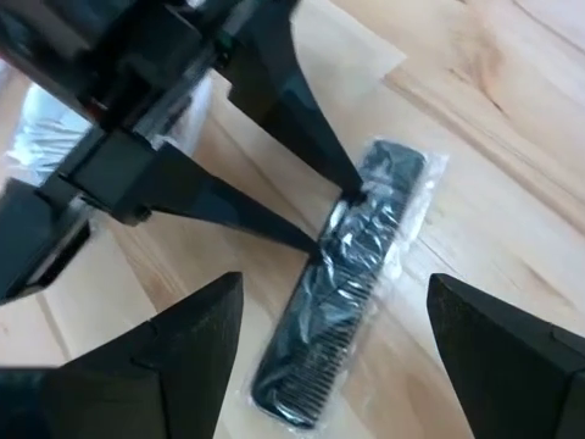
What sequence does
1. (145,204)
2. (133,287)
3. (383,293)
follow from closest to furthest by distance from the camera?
(145,204), (383,293), (133,287)

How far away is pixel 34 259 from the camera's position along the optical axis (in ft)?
0.38

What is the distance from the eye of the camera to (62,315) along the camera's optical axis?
0.19m

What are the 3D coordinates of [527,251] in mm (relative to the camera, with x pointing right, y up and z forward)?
(93, -13, 154)

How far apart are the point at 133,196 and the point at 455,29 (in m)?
0.18

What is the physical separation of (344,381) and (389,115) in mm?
123

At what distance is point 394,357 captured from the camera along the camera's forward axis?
150mm

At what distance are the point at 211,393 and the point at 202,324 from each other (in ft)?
0.06

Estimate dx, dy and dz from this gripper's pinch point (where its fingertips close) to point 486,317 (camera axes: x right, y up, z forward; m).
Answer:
(0.026, 0.000, -0.033)

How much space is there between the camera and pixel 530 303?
147 millimetres

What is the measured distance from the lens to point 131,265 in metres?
0.19

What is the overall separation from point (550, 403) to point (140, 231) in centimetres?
18.1

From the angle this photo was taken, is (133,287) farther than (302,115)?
Yes

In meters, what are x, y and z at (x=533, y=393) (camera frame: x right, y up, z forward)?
(0.040, -0.029, 0.064)

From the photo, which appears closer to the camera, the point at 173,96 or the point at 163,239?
the point at 173,96

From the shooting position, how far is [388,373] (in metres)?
0.15

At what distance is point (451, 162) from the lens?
0.18m

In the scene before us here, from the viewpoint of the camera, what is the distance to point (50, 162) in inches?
8.14

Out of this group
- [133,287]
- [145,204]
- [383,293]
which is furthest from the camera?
[133,287]

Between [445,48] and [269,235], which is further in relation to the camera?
[445,48]

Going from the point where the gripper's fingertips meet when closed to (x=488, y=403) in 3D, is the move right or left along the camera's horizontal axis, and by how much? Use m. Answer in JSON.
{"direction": "right", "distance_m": 0.026}

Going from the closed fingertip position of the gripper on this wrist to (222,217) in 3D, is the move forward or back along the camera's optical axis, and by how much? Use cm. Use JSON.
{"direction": "forward", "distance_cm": 3.9}

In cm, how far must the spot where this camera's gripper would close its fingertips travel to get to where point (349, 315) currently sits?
5.6

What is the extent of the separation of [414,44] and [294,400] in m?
0.18

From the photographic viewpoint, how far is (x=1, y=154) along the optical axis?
241 millimetres

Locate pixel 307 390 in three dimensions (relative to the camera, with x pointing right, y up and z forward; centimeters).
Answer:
(0.6, -6.6, 15.2)

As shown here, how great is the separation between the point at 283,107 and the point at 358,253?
0.223ft
